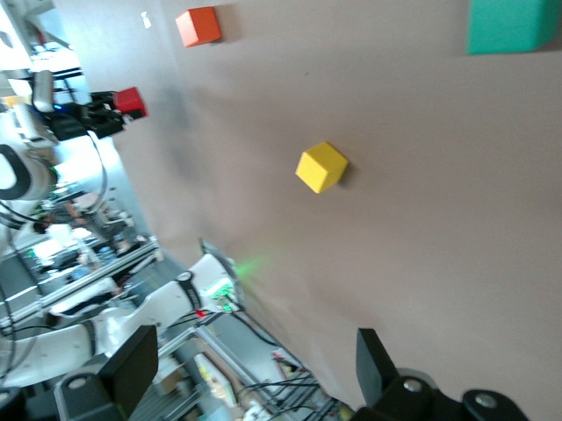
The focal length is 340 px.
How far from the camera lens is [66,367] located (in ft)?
2.872

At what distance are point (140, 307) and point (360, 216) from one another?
726 mm

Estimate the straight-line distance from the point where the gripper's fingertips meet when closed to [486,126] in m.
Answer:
0.321

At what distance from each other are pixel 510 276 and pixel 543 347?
0.099 meters

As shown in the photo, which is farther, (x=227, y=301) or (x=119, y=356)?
(x=227, y=301)

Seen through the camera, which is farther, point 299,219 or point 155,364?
point 299,219

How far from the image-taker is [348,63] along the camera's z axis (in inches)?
17.02

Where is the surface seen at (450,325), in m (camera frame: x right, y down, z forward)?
(0.247, 0.168, 0.498)

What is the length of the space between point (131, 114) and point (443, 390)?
82.5cm

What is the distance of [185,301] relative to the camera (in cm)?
102.0

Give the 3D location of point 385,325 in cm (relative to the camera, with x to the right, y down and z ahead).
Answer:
(18.6, 20.6, 61.3)

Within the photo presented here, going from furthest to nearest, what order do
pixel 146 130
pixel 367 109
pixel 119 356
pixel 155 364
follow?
pixel 146 130, pixel 367 109, pixel 155 364, pixel 119 356

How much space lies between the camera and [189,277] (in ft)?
3.430

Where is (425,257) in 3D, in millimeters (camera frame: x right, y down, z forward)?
(201, 64, 478)

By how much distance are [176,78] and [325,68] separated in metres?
0.452

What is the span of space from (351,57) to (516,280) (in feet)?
1.093

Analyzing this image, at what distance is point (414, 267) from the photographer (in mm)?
503

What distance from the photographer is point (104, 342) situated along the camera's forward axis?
3.022 feet

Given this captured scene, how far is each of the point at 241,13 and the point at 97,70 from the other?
87.5 cm

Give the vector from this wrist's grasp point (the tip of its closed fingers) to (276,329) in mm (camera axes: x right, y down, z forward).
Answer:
(-11, 288, 840)

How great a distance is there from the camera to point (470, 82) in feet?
1.113

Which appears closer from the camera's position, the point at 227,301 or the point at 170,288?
the point at 170,288

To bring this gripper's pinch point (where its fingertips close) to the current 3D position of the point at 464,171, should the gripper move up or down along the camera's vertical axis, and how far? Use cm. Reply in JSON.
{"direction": "up", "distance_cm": 10.6}

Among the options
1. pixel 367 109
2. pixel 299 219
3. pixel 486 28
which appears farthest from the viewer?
pixel 299 219

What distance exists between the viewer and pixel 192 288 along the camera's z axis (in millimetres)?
1035

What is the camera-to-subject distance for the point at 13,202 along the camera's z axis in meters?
0.679

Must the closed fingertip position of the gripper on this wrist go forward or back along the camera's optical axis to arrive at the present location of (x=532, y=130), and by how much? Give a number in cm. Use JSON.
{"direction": "forward", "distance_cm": 15.4}
